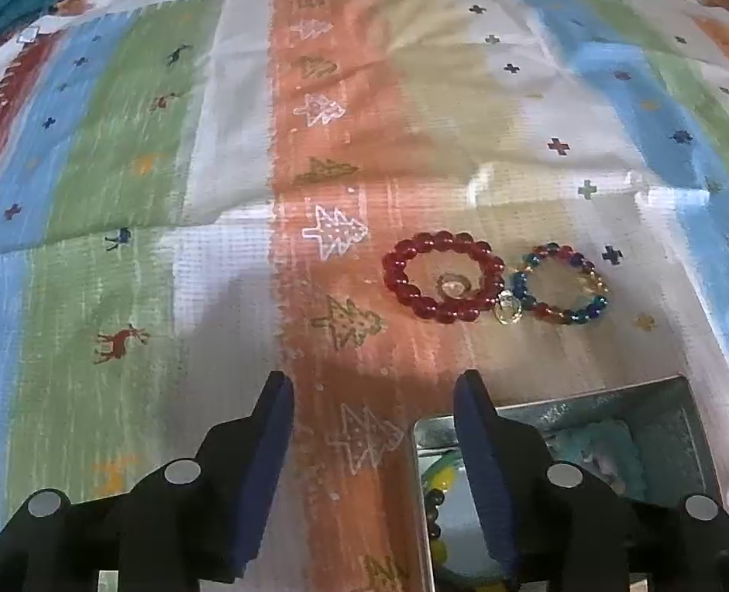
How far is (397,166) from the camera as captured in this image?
0.34m

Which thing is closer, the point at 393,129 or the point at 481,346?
the point at 481,346

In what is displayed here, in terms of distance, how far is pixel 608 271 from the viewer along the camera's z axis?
297mm

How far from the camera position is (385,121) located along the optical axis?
0.37 m

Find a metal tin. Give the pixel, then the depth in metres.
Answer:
(667, 434), 0.201 metres

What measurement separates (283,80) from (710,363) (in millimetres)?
406

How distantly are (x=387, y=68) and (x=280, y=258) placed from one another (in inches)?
8.89

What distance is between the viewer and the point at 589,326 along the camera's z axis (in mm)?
279

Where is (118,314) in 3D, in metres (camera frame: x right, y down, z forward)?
(-0.155, 0.014, 0.272)

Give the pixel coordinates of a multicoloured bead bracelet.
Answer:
[562,283]

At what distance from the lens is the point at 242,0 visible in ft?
1.54

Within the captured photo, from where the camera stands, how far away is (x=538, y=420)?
8.35 inches

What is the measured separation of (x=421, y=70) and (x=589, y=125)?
16.1 centimetres

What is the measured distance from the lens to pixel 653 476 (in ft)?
0.69

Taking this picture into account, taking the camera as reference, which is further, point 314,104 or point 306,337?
point 314,104

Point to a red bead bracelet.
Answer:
[444,275]

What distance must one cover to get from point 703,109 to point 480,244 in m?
0.36

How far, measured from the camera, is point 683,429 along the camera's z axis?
18.9cm

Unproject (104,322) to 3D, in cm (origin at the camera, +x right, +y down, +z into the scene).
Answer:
(-16.4, 1.9, 26.9)

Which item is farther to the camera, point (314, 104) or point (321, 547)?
point (314, 104)
